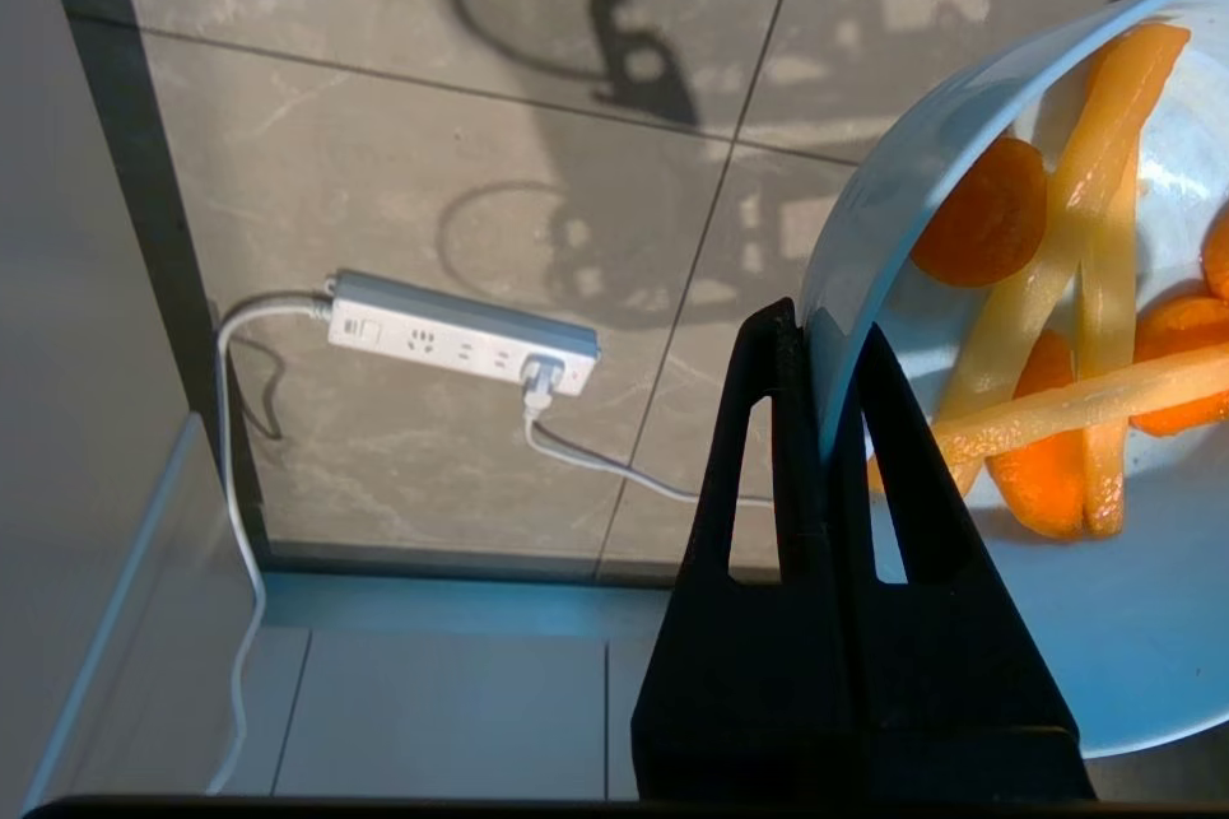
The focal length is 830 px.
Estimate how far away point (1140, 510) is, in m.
0.17
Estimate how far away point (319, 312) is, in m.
0.66
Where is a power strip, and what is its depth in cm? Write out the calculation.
Position in the image: (399, 320)
Endpoints: (332, 305), (596, 364)
Apparent size = sqrt((596 - 332)^2 + (364 - 305)^2) = 271 px
Real size ≈ 21.1 cm
Depth = focal length * real size / apparent size = 830 * 21.1 / 271 = 64.6 cm
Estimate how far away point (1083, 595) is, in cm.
15.5
